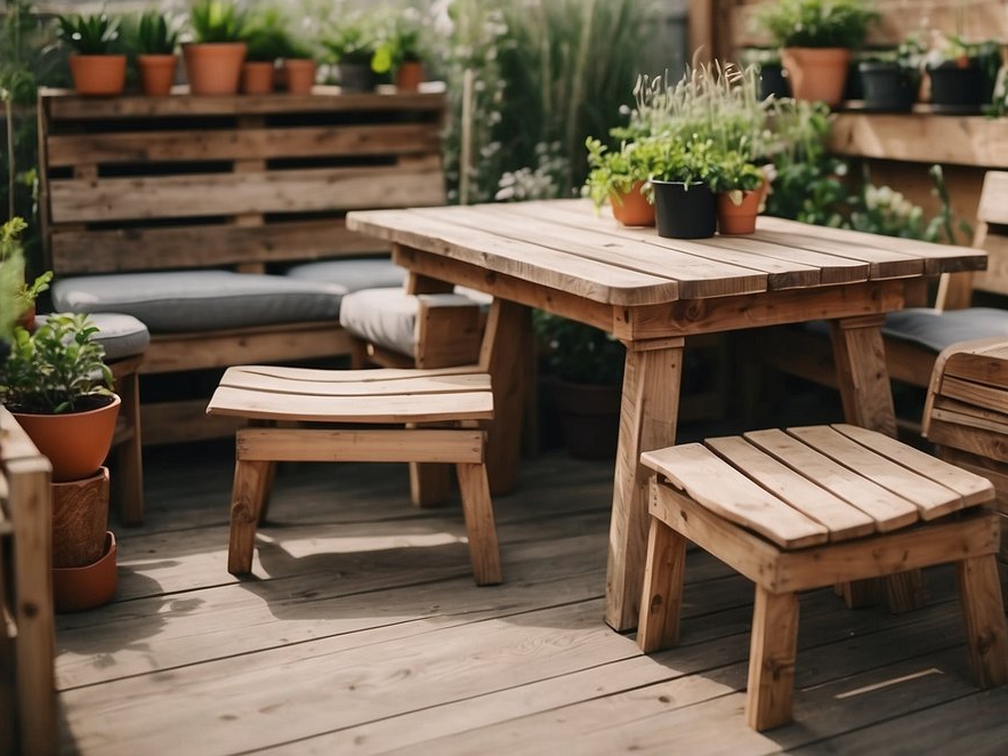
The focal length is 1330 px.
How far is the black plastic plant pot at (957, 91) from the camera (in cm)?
431.2
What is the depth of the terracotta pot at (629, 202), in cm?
360.7
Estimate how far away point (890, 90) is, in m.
4.574
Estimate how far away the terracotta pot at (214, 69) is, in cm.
457.0
